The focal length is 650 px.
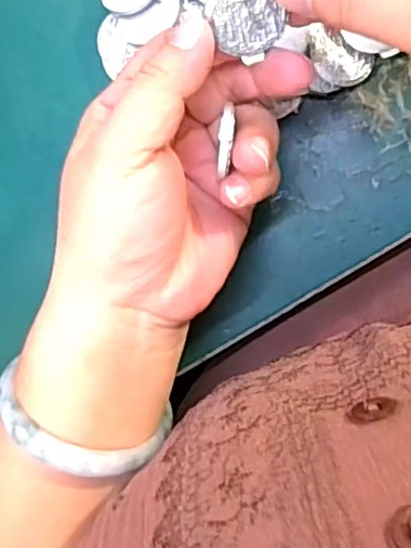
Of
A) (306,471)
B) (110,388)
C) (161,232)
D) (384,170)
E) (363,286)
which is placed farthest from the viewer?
(363,286)

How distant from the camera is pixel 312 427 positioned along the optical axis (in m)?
0.192

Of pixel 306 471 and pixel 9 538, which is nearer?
pixel 306 471

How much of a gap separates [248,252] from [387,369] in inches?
4.29

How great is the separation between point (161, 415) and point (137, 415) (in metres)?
0.016

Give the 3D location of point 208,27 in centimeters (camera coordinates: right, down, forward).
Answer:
(0.1, -8.2, 21.0)

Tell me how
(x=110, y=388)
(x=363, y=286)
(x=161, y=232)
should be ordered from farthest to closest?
(x=363, y=286)
(x=110, y=388)
(x=161, y=232)

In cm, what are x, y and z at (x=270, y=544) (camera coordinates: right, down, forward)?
(1.7, 6.7, 16.9)

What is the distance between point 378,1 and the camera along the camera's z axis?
0.605 ft

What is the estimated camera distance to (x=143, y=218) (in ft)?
0.695

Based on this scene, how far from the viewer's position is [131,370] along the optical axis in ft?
0.791

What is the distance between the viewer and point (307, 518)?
0.170m

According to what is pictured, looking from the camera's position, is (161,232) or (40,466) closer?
(161,232)

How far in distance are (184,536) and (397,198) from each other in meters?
0.166

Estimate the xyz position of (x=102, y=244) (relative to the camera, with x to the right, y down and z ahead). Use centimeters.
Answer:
(-3.3, -1.0, 21.4)

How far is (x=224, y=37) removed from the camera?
21.7cm

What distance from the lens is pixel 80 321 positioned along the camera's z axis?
0.229 m

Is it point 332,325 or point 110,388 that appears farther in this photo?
point 332,325

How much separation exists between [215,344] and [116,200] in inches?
4.42

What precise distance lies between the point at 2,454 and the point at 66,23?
18.9cm

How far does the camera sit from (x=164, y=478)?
0.213 m

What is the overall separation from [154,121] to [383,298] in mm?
146

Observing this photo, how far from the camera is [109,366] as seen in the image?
235 millimetres
